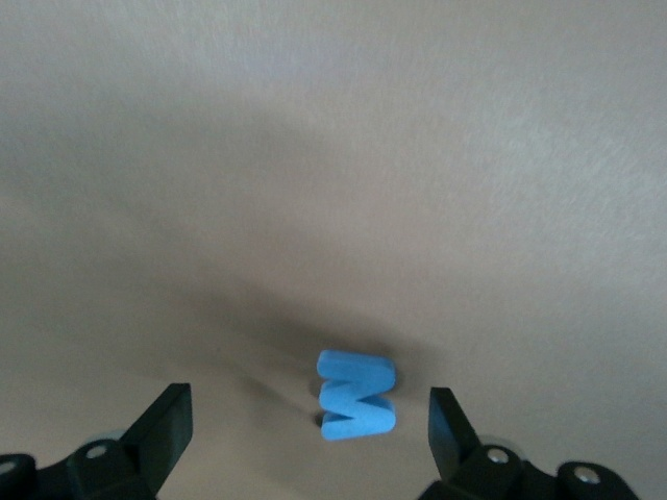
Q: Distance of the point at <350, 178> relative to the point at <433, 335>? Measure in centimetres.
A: They're about 7 centimetres apart.
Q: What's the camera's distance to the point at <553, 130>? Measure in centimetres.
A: The point at <553, 130> sits about 14 centimetres away.
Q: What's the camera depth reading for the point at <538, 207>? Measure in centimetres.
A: The point at <538, 207> sits about 15 centimetres away.
